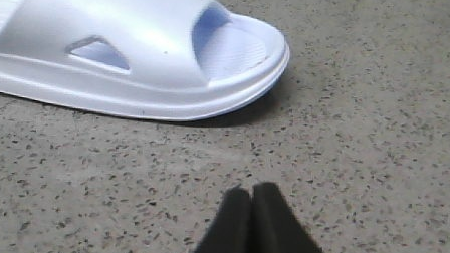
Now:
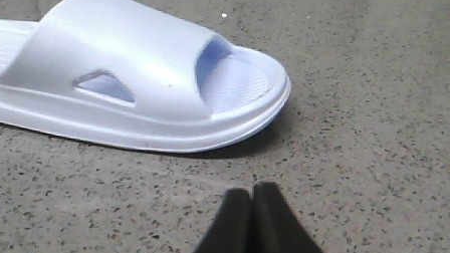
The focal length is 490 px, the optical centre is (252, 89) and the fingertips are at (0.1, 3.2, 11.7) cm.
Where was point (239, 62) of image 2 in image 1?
[237, 30]
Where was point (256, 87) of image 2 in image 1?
[255, 55]
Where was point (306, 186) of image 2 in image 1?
[305, 153]
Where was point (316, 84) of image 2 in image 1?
[316, 53]
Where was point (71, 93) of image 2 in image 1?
[64, 61]
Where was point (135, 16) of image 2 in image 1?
out of view
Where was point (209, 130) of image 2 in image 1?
[206, 97]
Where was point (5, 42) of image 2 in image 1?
out of view
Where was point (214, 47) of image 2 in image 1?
[211, 15]
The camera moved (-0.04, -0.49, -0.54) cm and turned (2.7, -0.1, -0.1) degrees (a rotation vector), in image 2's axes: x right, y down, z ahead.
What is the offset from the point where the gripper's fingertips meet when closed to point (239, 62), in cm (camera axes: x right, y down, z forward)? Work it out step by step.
Same point in image 1: (237, 30)
Lens distortion: small
Corrected for the turn = (237, 30) rotated by (-2.7, 0.1, 0.1) degrees = (238, 53)
Disparity in y = 53 − 62 = -9 px, too small to triangulate
Depth by eye ≈ 29.4 cm
Right of the camera = (x − centre x) × depth ÷ focal length = (239 − 252) × 29.4 ÷ 490 = -0.8 cm
Down from the camera = (y − centre y) × depth ÷ focal length = (62 − 89) × 29.4 ÷ 490 = -1.6 cm
From the fingertips = (right, down, depth) − fingertips = (-0.8, -1.6, 29.4) − (0.1, 3.2, 11.7) = (-0.9, -4.8, 17.7) cm
Between the fingers? no
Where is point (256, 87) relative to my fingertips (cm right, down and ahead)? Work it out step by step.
Same point in image 1: (255, 55)
Lens distortion: small
Corrected for the turn = (255, 55) rotated by (-2.7, 0.1, 0.1) degrees = (256, 78)
Disparity in y = 78 − 87 = -9 px, too small to triangulate
Depth by eye ≈ 26.3 cm
Right of the camera = (x − centre x) × depth ÷ focal length = (256 − 252) × 26.3 ÷ 490 = 0.2 cm
Down from the camera = (y − centre y) × depth ÷ focal length = (87 − 89) × 26.3 ÷ 490 = -0.1 cm
From the fingertips = (right, down, depth) − fingertips = (0.2, -0.1, 26.3) − (0.1, 3.2, 11.7) = (0.1, -3.3, 14.6) cm
Between the fingers? no
